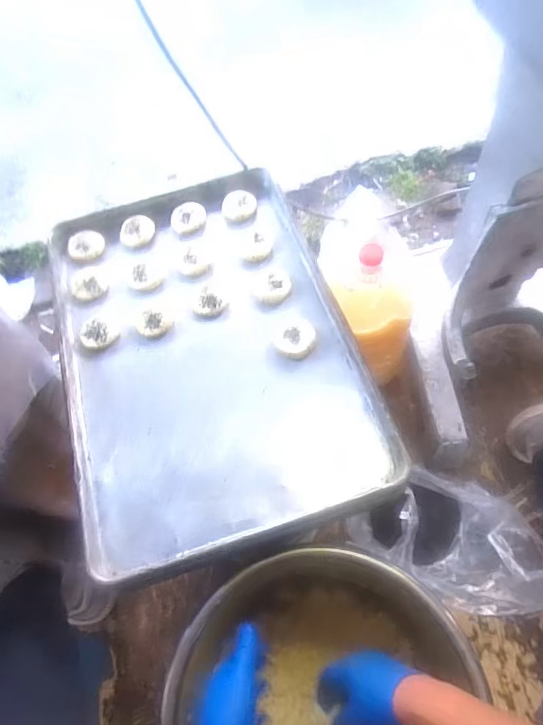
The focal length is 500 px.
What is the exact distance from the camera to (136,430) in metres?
0.671

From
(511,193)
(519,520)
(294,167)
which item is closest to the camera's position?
(511,193)

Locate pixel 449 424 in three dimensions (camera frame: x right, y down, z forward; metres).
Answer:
(0.309, 0.107, 0.866)

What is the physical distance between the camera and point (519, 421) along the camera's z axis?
92.8cm

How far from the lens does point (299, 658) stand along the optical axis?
716 millimetres

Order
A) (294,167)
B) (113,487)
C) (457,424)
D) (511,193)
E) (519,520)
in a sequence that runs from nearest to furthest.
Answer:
(113,487), (511,193), (519,520), (457,424), (294,167)

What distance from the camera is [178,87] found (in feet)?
7.787

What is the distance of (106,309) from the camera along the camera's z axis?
757mm

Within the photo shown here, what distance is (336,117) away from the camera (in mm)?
2341

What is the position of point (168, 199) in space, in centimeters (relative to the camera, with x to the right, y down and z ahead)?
(-17.5, -27.6, 84.8)

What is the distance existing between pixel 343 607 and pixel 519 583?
26.6 cm

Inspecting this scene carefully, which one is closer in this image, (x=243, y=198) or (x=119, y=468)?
(x=119, y=468)

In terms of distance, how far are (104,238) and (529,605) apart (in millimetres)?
866

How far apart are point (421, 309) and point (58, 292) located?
2.126 feet

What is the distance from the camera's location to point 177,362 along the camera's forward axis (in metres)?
0.724

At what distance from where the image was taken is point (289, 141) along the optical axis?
2413 mm

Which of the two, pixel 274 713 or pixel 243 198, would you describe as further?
pixel 243 198

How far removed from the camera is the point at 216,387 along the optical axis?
0.700m

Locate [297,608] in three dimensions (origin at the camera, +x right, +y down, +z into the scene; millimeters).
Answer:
(39, 367, 745)

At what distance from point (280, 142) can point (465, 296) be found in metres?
1.883

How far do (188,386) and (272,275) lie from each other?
0.219m

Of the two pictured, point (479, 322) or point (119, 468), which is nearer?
point (119, 468)

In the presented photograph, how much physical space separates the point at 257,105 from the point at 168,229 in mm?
1733
